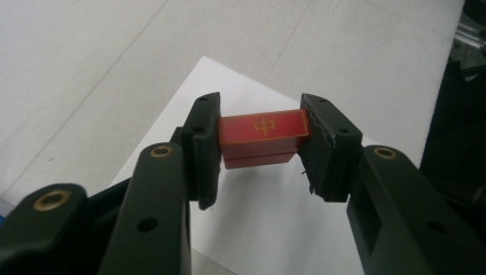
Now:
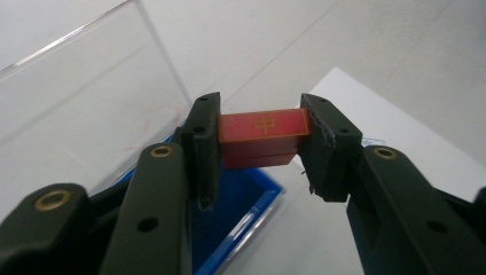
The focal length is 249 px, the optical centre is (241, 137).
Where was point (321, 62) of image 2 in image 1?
[182, 54]
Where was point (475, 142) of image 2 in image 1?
[393, 125]
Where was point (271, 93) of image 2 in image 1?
[110, 120]
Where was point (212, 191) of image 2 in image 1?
on the gripper
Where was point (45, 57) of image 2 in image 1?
out of view
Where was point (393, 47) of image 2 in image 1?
[283, 10]
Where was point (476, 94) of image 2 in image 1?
[390, 56]
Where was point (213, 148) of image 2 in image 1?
on the gripper
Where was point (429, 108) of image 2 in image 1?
[334, 89]
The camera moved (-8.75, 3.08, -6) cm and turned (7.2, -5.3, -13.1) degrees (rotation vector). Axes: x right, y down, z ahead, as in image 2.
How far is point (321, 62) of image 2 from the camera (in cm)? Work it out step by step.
Match in image 1: (182, 54)
Lens distortion: small
Corrected for the turn = (182, 54) rotated by (-7.2, 5.3, 13.1) degrees = (223, 80)
Parallax in x = 223 - 321 = -98 px
Pixels from centre = 223 - 241 = -18 px
Depth = (focal length × move right - pixels from centre × move ahead) / parallax = (249 × (-8.75) - (-18) × (-6)) / (-98) = (-2178.75 - 108) / (-98) = -2286.75 / (-98) = 23.3 cm
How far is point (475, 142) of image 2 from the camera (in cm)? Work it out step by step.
Match in image 1: (393, 125)
Lens distortion: small
Corrected for the turn = (393, 125) rotated by (-7.2, 5.3, 13.1) degrees = (423, 197)
Parallax in y = 197 - 142 = 55 px
Pixels from centre = 197 - 137 = 60 px
Depth = (focal length × move down - pixels from centre × move ahead) / parallax = (249 × 3.08 - 60 × (-6)) / 55 = (766.92 - (-360)) / 55 = 1126.92 / 55 = 20.5 cm
